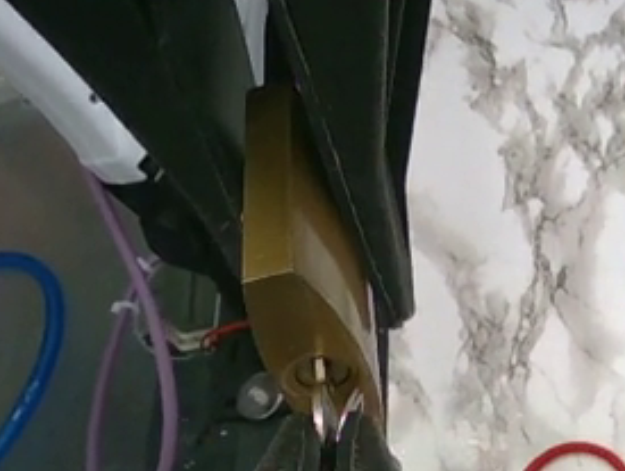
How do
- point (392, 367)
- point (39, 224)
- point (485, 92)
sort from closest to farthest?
point (392, 367) < point (485, 92) < point (39, 224)

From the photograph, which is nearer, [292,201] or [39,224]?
[292,201]

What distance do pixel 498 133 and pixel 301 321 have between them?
44.3cm

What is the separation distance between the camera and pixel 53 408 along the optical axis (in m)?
0.591

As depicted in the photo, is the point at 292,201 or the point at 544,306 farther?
the point at 544,306

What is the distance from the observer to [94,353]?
601mm

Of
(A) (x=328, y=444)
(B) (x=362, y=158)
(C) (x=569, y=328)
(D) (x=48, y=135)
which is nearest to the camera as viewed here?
(A) (x=328, y=444)

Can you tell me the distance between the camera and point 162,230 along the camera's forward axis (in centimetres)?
48.0

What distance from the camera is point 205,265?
0.506 m

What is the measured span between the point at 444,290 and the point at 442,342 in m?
0.034

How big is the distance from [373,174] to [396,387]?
1.152ft

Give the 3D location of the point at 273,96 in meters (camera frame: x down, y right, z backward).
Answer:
(-0.024, -0.007, -0.161)

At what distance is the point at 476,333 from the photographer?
487 millimetres

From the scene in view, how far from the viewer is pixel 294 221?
0.455ft

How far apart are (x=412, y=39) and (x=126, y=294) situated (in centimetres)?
47.1

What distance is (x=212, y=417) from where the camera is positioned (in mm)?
530

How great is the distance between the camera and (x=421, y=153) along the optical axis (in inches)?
22.77

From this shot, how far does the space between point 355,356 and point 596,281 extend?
0.356 m

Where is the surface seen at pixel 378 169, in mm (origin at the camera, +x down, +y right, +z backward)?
(-11, 11, -154)

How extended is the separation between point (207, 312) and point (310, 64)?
44.9 centimetres

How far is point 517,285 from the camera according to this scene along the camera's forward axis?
19.40 inches

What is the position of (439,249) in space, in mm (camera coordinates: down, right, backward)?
(9, 76, -530)

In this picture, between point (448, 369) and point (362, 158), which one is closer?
point (362, 158)
